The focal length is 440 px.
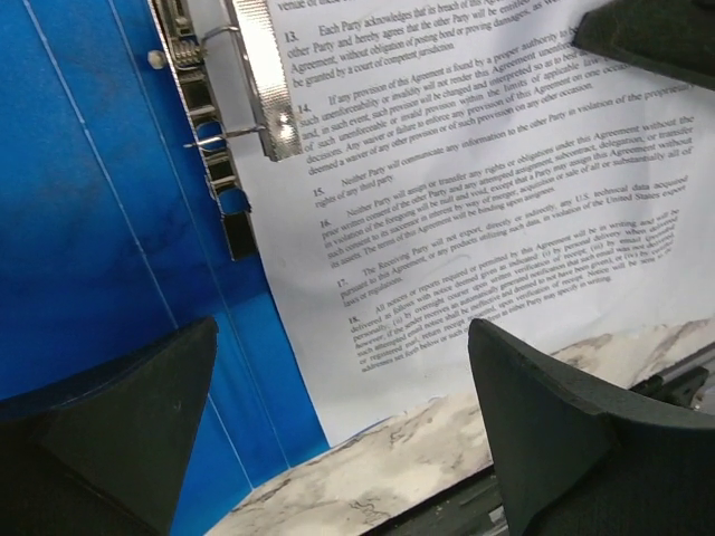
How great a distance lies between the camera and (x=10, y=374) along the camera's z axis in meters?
0.135

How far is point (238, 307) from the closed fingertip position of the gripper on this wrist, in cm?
4.4

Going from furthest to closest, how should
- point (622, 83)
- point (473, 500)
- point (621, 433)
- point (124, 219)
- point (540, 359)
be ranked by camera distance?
point (473, 500), point (622, 83), point (124, 219), point (540, 359), point (621, 433)

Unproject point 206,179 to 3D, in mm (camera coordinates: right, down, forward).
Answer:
(-50, -30, 141)

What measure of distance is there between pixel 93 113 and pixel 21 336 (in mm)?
71

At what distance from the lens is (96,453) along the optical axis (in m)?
0.081

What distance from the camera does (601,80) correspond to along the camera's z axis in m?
0.197

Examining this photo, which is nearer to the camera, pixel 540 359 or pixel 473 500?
pixel 540 359

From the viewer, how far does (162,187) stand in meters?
0.137

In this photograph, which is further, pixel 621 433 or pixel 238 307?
pixel 238 307

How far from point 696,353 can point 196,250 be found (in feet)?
1.764

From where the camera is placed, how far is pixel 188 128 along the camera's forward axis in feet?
0.444

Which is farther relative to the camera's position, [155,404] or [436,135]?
[436,135]

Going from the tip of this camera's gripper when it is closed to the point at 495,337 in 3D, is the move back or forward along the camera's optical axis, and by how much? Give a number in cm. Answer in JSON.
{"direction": "back", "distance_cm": 2.6}

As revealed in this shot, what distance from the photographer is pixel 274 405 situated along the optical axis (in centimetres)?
19.3

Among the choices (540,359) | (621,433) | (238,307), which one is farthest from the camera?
(238,307)

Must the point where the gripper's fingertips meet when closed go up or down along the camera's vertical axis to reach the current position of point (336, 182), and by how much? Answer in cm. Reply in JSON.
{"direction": "up", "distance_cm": 5.3}

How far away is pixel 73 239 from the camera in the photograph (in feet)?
0.426

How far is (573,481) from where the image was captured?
77mm

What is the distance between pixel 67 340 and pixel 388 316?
4.95 inches

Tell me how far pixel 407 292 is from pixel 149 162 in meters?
0.120

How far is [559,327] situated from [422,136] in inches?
5.87

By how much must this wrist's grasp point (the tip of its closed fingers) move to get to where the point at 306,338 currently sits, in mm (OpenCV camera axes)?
(-17, 9, 37)

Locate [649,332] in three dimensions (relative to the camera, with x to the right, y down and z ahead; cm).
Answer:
(25.4, 5.2, 38.1)

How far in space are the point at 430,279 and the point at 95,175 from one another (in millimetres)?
141

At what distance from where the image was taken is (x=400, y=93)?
0.546 feet

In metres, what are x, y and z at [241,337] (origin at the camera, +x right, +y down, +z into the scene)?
(-0.047, 0.025, 0.172)
